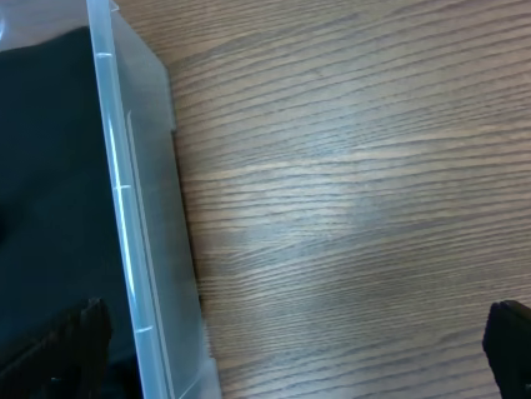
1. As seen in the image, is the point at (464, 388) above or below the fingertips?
In the image, the point at (464, 388) is below the fingertips.
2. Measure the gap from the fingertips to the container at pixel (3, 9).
Distance is 31.2 cm.
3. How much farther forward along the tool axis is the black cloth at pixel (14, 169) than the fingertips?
Looks like 22.1 cm.
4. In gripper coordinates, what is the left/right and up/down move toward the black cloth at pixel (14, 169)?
Move 22.9 cm to the left and 6.1 cm down.
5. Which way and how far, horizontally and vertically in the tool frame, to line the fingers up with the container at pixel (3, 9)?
The sideways and vertical offset from the gripper's axis to the container at pixel (3, 9) is 20.6 cm to the left and 5.8 cm up.
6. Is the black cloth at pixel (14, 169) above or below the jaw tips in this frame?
In the frame, the black cloth at pixel (14, 169) is above the jaw tips.
